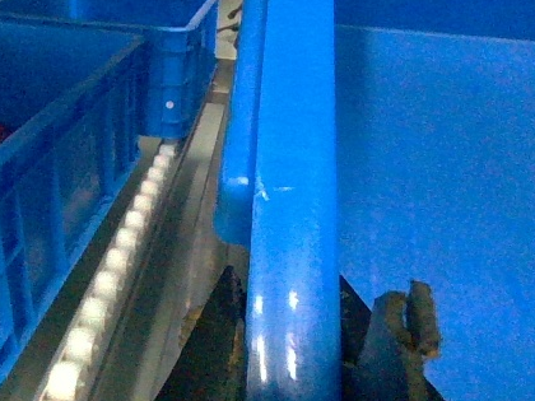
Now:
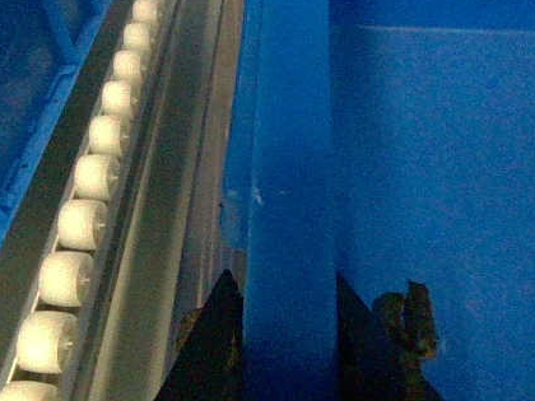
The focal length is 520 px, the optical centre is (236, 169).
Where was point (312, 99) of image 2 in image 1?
moved
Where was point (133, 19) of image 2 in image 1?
[147, 179]
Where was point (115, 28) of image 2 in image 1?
[134, 184]
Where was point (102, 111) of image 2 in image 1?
[124, 228]
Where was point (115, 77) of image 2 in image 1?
[134, 210]
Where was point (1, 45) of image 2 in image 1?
[84, 172]
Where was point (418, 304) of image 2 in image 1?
on the gripper
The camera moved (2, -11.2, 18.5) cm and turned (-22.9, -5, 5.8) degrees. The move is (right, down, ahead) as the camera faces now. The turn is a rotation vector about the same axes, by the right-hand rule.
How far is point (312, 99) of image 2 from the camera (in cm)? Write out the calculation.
In image 1: it moved, so can't triangulate
Estimated depth ≈ 9.6 cm
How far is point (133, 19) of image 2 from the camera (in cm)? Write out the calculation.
In image 1: (147, 179)
Lens distortion: small
With the camera's turn undone = (147, 179) rotated by (22.9, 5, -5.8) degrees = (179, -30)
Parallax in y = -30 − 19 = -49 px
Pixels from centre = -30 − 169 = -199 px
Depth = (focal length × move down − pixels from centre × move ahead) / parallax = (520 × (-11.2) − (-199) × 18.5) / (-49) = (-5824 − (-3681.5)) / (-49) = -2142.5 / (-49) = 43.7 cm
